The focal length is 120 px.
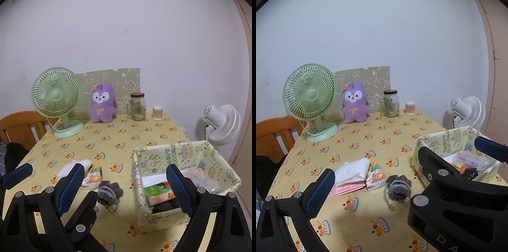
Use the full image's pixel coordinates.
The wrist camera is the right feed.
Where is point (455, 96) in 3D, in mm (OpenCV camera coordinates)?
(590, -253, 820)

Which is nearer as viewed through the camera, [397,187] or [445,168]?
[445,168]

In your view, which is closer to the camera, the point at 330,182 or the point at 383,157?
the point at 330,182

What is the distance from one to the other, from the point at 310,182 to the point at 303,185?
25 millimetres

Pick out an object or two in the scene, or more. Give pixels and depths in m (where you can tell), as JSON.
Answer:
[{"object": "glass jar", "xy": [391, 103]}, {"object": "folded white cloth", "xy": [353, 170], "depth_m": 0.240}, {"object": "cartoon tissue pack", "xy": [375, 175], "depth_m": 0.261}, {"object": "wooden chair", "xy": [264, 134]}, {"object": "printed fabric basket", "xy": [446, 141], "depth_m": 0.278}, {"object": "purple plush", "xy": [355, 102], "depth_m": 0.588}]

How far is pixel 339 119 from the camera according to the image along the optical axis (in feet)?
2.167

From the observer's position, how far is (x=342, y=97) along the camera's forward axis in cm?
61.0

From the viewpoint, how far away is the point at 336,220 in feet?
0.573

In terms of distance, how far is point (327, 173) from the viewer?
0.306 ft

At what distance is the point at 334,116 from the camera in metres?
0.693

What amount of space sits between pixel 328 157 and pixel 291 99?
0.824 feet

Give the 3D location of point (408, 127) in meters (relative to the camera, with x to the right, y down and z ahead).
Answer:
(0.120, 0.004, 0.528)

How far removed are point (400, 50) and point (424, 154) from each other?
71.2 cm

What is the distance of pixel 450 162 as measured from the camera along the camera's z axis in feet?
0.957

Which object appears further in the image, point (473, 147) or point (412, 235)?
point (473, 147)

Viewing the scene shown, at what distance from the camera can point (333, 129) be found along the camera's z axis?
53.6 centimetres

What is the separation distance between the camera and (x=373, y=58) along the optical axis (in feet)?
1.992

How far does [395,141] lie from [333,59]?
0.555 meters
